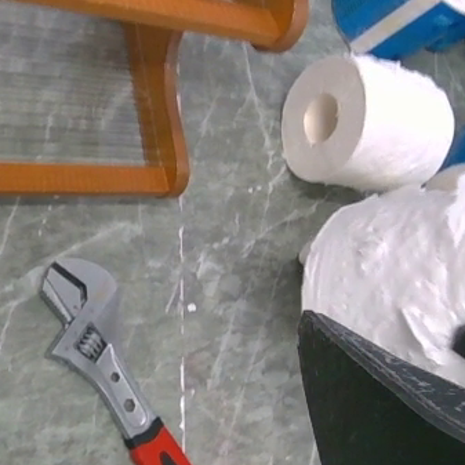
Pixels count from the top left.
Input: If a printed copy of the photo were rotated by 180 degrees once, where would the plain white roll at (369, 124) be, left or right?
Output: left
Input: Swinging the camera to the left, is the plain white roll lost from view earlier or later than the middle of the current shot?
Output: earlier
